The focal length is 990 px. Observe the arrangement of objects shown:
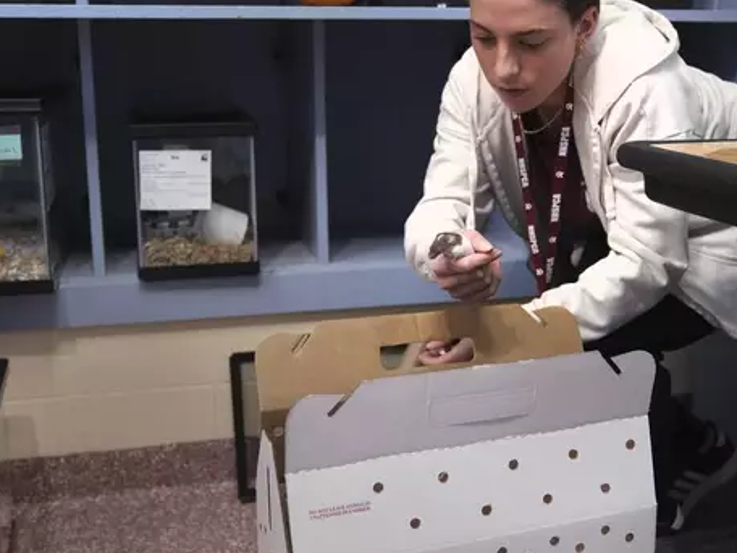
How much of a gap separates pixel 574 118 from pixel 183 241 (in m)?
0.66

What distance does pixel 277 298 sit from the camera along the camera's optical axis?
1617mm

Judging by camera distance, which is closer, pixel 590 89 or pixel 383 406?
pixel 383 406

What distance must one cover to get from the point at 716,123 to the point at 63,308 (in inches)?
38.8

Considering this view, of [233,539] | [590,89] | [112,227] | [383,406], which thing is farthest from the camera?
[112,227]

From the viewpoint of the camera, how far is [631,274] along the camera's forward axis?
1.16 meters

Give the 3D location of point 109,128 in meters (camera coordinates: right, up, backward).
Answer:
(-0.46, 0.26, -1.76)

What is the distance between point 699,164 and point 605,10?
0.57 meters

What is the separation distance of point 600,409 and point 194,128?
2.74 ft

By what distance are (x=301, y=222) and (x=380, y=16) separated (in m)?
0.47

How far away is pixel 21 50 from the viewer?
1.69 metres

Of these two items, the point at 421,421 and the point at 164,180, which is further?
the point at 164,180

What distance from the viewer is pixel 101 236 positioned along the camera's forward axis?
1556mm

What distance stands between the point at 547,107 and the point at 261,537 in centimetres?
70

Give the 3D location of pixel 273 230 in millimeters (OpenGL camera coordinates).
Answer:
(-177, 86, -1854)

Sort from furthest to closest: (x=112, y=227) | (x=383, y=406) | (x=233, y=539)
(x=112, y=227) > (x=233, y=539) > (x=383, y=406)

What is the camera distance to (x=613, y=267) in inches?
46.0

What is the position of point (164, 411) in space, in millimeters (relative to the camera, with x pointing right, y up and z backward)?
(-343, -226, -1665)

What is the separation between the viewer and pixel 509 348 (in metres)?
1.02

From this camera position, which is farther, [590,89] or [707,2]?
[707,2]

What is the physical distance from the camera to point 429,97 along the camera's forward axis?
185 centimetres

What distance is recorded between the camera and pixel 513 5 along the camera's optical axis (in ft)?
3.69

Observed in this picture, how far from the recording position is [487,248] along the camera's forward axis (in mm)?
1046
